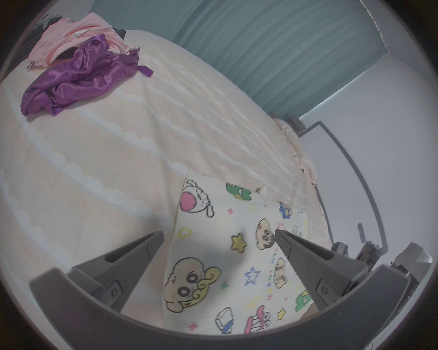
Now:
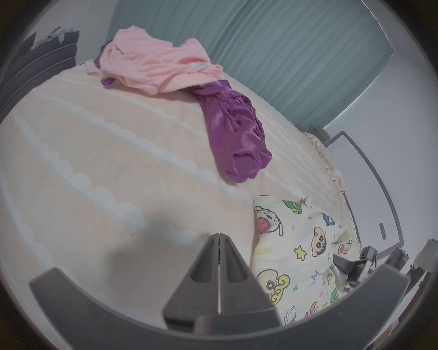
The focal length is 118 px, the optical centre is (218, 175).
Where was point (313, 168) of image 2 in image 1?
[259, 142]
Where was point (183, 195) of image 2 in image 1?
out of view
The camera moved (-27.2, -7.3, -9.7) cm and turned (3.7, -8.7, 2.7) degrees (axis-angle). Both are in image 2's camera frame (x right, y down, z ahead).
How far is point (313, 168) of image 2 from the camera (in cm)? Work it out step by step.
Match in image 1: (259, 142)
Lens distortion: too large to triangulate
Depth by eye: about 49.9 cm
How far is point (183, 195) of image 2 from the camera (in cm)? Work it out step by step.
Match in image 1: out of view, so can't triangulate
Depth by eye: about 12.0 cm
